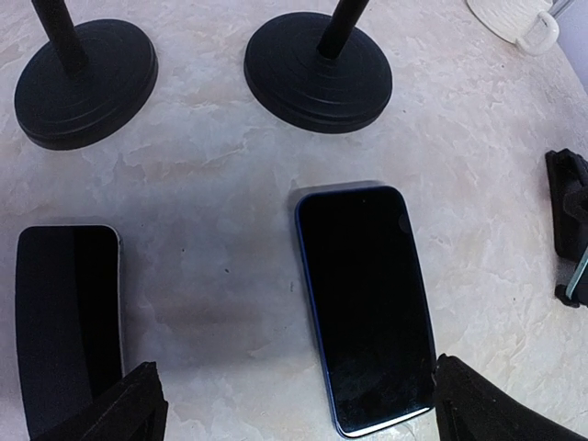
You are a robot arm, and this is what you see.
What's the range from the camera to the black folding phone stand at (x=317, y=73)?
0.204 m
how much sideways and how much vertical for the gripper to target the black folding phone stand at (x=317, y=73)
right 0.015 m, then up 0.087 m
fingers to the low black phone stand at (x=566, y=165) how far
0.340 m
